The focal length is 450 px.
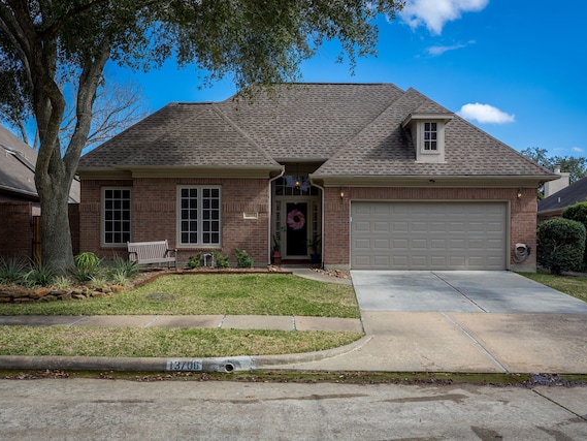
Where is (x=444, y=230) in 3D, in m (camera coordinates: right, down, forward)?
(5.05, 0.34, 14.92)

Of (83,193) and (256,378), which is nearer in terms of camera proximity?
(256,378)

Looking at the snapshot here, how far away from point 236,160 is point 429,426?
11.7 metres

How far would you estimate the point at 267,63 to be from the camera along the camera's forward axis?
1284cm

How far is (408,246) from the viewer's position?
14966 mm

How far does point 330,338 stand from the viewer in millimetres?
6813

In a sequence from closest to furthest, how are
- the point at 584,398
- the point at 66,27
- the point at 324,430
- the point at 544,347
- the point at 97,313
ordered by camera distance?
the point at 324,430 < the point at 584,398 < the point at 544,347 < the point at 97,313 < the point at 66,27

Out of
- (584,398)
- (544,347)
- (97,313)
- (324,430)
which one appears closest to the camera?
(324,430)

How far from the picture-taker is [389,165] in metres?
14.8

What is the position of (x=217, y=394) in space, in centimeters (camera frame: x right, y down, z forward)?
(-83, 189, 492)

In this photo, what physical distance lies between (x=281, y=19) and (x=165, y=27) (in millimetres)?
4397

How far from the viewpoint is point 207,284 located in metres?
11.6

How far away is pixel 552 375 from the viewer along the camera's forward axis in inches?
219

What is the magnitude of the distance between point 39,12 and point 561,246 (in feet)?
56.0

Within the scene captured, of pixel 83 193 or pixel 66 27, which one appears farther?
pixel 83 193

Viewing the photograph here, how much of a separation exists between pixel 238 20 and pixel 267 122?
7268 mm

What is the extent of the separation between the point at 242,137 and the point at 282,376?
11.2 meters

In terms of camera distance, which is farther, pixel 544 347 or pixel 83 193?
pixel 83 193

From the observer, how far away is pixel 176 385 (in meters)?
5.20

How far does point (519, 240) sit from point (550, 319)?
6954 millimetres

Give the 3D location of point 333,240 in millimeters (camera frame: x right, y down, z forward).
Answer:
(1334, 647, 14816)

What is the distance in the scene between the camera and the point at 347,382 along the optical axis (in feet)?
17.5

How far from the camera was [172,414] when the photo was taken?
14.2 feet
